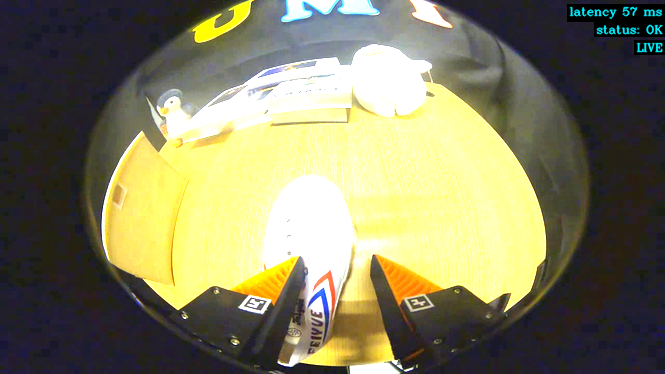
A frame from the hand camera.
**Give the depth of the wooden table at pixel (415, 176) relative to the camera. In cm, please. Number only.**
22.1

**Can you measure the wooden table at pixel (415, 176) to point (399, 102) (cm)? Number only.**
17.5

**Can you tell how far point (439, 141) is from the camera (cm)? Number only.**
25.5

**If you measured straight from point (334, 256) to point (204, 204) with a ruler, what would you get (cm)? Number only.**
26.1

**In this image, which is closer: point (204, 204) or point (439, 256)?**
point (439, 256)

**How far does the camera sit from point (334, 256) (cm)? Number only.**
14.2

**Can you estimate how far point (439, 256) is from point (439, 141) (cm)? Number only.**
22.4

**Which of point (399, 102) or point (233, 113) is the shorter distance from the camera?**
point (399, 102)

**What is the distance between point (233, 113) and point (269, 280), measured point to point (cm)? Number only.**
43.1

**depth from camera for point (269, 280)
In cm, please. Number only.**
9.8

